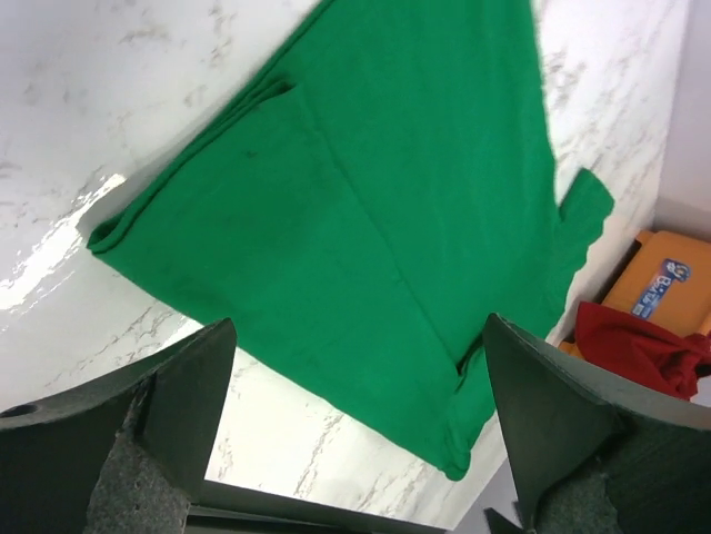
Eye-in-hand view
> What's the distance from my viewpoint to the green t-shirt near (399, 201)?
The green t-shirt near (399, 201) sits about 314 millimeters away.
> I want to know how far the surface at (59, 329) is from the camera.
I'd say 199 millimeters.
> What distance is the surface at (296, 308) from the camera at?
Depth: 290 millimeters.
